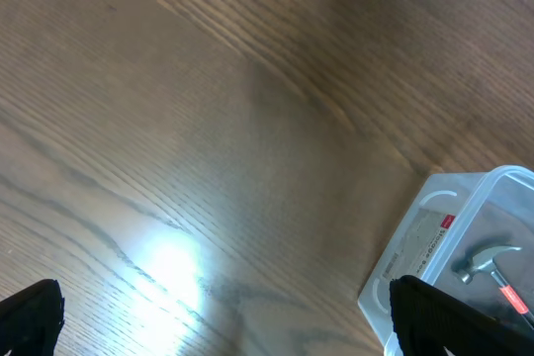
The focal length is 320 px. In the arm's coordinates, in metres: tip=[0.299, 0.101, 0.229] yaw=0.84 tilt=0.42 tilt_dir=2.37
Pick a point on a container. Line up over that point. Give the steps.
Container: pixel (465, 213)
Spot straight below the gripper: (232, 201)
Error right in the image ~ 0.177 m
Error up in the image ~ 0.004 m
Image right, in the arm's axes = (cos(yaw), sin(yaw)) = (cos(0.84), sin(0.84)) = (0.667, 0.745)
Image up, in the arm's axes = (-sin(yaw), cos(yaw)) = (-0.745, 0.667)
Move = error right * image right + error up * image up = 0.177 * (0.667, 0.745) + 0.004 * (-0.745, 0.667) = (0.115, 0.135) m
New position = tip + move = (0.299, 0.101) + (0.115, 0.135) = (0.414, 0.236) m
Length of the move = sqrt(0.115**2 + 0.135**2) = 0.177 m
Lined up already (within 0.02 m)? 0.177 >= 0.02, so no
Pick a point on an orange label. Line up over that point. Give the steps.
Orange label: pixel (508, 292)
Spot straight below the gripper: (232, 201)
Error right in the image ~ 0.291 m
Error up in the image ~ -0.091 m
Image right, in the arm's axes = (cos(yaw), sin(yaw)) = (cos(0.84), sin(0.84)) = (0.667, 0.745)
Image up, in the arm's axes = (-sin(yaw), cos(yaw)) = (-0.745, 0.667)
Move = error right * image right + error up * image up = 0.291 * (0.667, 0.745) + (-0.091) * (-0.745, 0.667) = (0.262, 0.156) m
New position = tip + move = (0.299, 0.101) + (0.262, 0.156) = (0.561, 0.257) m
Length of the move = sqrt(0.262**2 + 0.156**2) = 0.305 m
Lined up already (within 0.02 m)? 0.305 >= 0.02, so no
